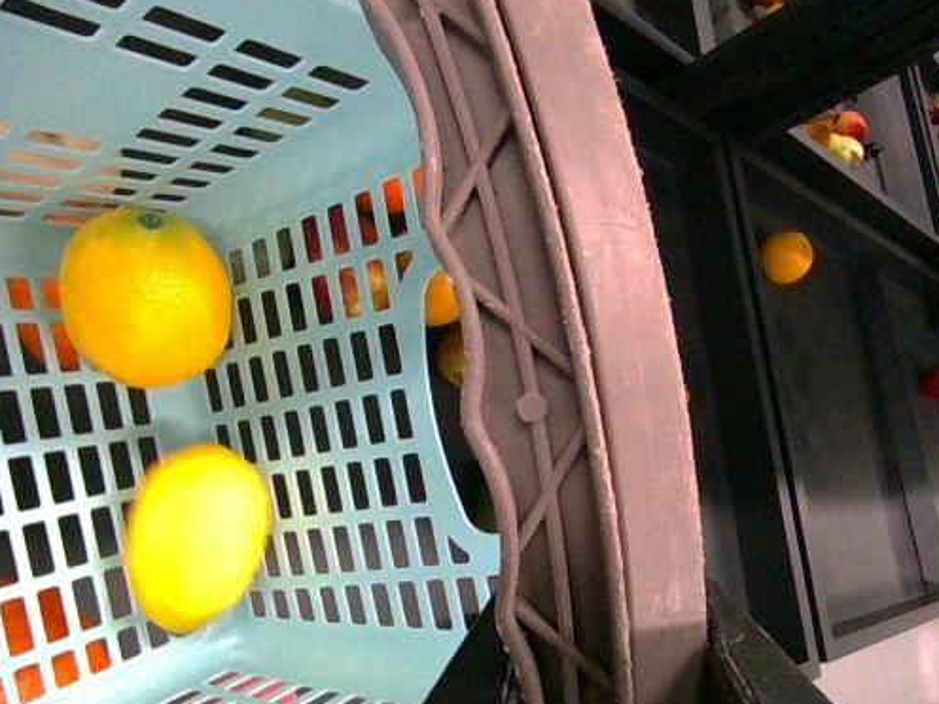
Prompt: In this image, which is closer: the light-blue basket or the orange?
Response: light-blue basket

Prompt: Please tell me whether the lemon or the grey basket handle is farther from the camera.
Response: lemon

Prompt: would the lemon be more than 30 mm across
True or false?
Response: True

